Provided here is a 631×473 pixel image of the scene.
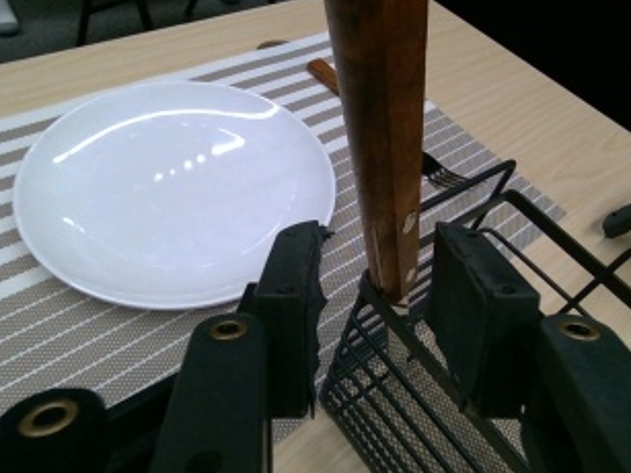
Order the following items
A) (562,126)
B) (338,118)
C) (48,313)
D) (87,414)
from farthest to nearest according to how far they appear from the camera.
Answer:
(562,126) > (338,118) > (48,313) > (87,414)

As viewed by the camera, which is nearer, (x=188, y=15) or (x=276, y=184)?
(x=276, y=184)

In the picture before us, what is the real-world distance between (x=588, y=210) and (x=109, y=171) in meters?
0.372

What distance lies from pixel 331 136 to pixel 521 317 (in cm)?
31.4

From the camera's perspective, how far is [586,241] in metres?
0.337

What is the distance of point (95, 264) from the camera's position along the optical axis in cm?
26.6

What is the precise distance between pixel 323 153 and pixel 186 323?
0.155 meters

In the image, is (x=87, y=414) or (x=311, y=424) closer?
(x=87, y=414)

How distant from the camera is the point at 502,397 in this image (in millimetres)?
76

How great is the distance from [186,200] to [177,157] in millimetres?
42

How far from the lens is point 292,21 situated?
475 millimetres

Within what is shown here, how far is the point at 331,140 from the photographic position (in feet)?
1.204

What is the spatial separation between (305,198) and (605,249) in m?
0.237

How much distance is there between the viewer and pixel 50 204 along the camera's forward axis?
28.5 centimetres

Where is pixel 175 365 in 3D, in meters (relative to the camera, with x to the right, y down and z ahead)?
(-0.075, 0.069, 0.244)

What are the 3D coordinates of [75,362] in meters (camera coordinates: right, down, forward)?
(-0.126, 0.066, 0.240)

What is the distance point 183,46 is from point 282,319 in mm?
413

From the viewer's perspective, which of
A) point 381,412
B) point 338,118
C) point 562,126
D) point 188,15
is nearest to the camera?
point 381,412

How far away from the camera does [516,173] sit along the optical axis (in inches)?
14.68

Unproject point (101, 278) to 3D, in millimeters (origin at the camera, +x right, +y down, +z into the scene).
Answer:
(-120, 24, 257)

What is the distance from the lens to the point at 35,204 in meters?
0.280

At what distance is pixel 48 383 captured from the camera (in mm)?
232

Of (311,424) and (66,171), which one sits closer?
(311,424)
